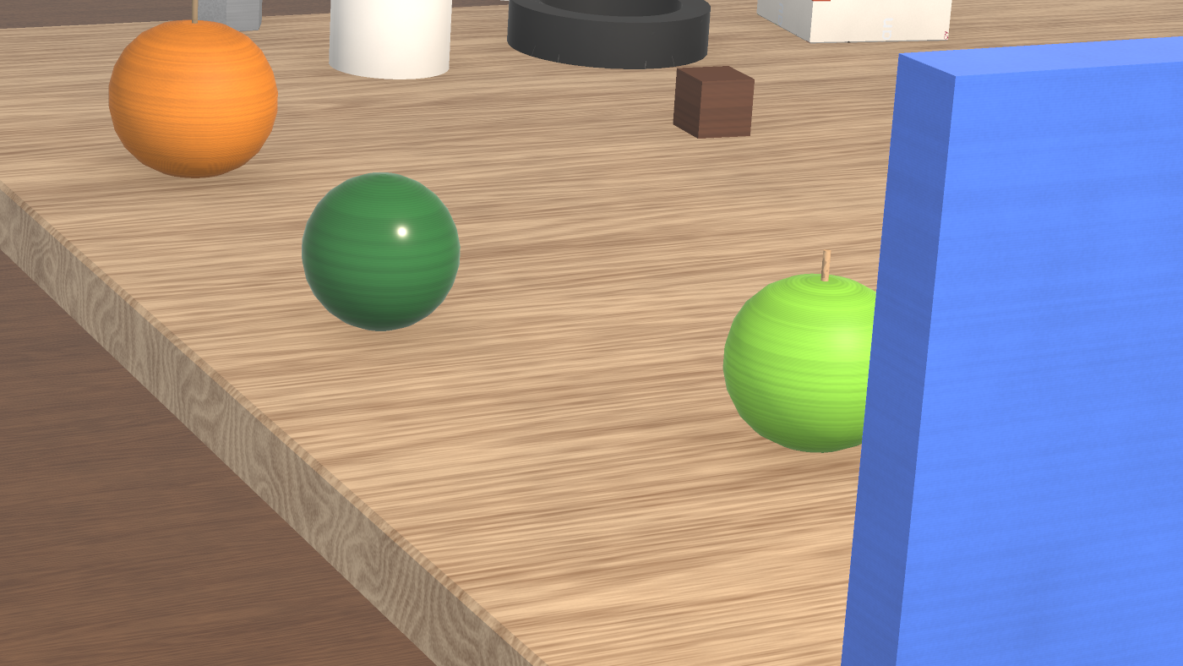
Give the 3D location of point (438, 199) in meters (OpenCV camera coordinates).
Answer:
(-0.054, -0.047, 1.024)

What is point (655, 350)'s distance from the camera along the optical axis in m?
1.032

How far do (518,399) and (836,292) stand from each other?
0.395 feet

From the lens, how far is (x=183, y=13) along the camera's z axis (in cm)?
451.2

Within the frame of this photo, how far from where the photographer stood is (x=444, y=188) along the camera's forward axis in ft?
4.005

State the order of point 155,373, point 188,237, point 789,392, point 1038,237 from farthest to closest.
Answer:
point 188,237 > point 155,373 > point 789,392 > point 1038,237

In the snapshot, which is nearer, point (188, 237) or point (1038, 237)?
point (1038, 237)

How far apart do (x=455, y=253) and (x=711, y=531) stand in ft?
0.636

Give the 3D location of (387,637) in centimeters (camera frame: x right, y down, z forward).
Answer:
(-16.5, 24.7, 232.5)

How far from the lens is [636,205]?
47.77 inches

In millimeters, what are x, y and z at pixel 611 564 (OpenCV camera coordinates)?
(6, 68, 841)

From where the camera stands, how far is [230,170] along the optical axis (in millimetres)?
1205

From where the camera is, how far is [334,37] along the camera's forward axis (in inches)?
55.73

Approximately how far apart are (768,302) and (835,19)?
642mm

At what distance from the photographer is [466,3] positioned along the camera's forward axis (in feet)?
15.466

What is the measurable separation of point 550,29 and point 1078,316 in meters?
0.890

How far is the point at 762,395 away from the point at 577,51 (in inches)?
22.25

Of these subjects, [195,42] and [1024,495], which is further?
[195,42]

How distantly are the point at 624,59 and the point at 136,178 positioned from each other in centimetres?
33.2

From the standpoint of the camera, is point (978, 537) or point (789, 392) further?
point (789, 392)

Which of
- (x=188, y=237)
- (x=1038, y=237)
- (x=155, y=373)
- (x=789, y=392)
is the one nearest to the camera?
(x=1038, y=237)

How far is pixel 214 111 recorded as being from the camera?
3.864 feet

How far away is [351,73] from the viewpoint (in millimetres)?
1410
